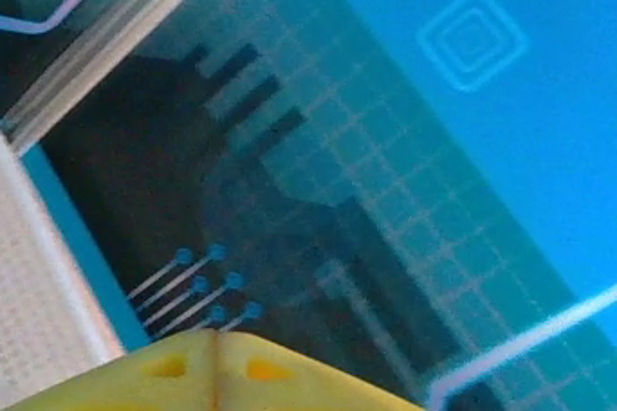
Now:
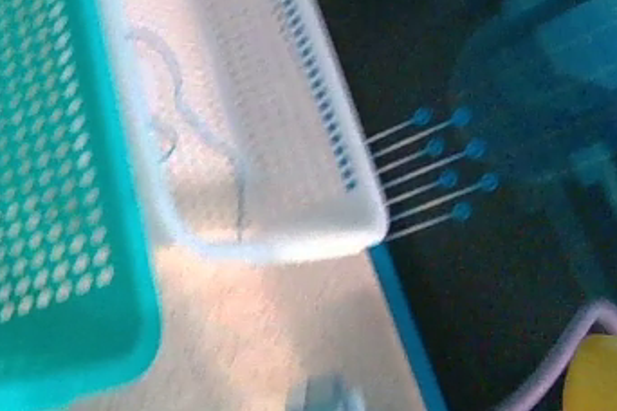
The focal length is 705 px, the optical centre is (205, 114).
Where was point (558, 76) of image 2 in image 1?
[288, 201]
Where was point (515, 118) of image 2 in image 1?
[261, 245]
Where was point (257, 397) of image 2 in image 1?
out of view
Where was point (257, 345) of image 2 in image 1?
out of view
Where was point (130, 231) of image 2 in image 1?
out of view
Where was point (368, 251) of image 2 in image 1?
hidden
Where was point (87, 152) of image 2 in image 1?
out of view
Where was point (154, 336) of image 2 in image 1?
out of view
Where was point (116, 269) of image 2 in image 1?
out of view
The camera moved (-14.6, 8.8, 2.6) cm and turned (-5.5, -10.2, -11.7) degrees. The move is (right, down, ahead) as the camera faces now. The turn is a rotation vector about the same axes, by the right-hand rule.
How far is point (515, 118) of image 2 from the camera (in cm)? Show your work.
In image 1: (261, 245)
Lens distortion: small
Without the rotation = (261, 245) rotated by (5.5, 10.2, 11.7) degrees = (366, 201)
Parallax in x = 366 - 515 = -149 px
Pixels from centre = 366 - 205 = 161 px
Depth = (focal length · move right - pixels from centre · move ahead) / parallax = (705 · (-14.6) - 161 · 2.6) / (-149) = (-10293 - 418.6) / (-149) = -10711.6 / (-149) = 71.9 cm
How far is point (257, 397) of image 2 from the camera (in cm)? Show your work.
In image 1: out of view, so can't triangulate
Depth by eye ≈ 52.4 cm
